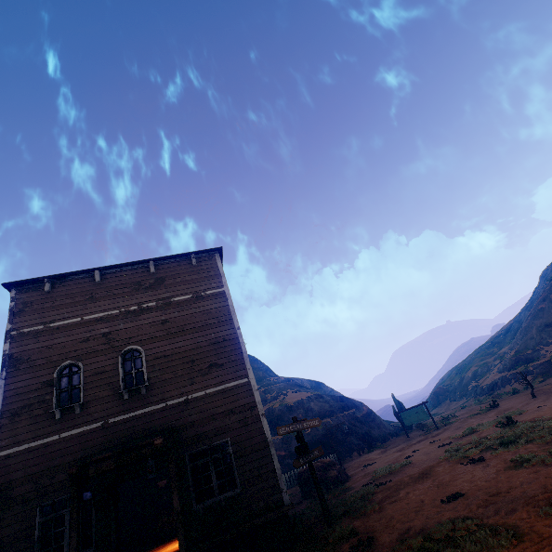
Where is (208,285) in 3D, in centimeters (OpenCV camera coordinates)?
(-293, 45, 1290)

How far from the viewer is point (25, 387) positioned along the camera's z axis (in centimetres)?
985

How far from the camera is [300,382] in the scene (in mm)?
47623

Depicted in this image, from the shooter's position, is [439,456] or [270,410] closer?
[439,456]

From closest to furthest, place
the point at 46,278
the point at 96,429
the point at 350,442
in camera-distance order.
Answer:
the point at 96,429 < the point at 46,278 < the point at 350,442

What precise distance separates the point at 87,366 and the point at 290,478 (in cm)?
1767

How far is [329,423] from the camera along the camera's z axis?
28.2 m

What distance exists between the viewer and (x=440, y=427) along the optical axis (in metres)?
24.5

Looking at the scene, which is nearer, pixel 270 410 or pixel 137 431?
pixel 137 431

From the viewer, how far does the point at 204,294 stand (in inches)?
498

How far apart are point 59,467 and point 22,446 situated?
1328 mm

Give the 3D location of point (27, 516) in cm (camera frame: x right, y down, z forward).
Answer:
(-683, 660, 808)

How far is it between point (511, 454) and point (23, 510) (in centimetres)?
1482

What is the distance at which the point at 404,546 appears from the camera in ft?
19.7

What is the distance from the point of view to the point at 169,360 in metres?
10.9

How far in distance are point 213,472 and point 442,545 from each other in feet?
21.1

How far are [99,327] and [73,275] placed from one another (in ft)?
9.14

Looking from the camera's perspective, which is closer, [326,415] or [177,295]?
[177,295]

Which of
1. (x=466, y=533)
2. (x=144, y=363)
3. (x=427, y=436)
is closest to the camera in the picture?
(x=466, y=533)

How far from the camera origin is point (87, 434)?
9.32 m

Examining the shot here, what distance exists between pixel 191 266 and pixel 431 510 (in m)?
11.7

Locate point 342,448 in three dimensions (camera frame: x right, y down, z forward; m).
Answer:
(5.67, 14.85, 25.18)

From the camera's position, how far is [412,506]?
8196 millimetres
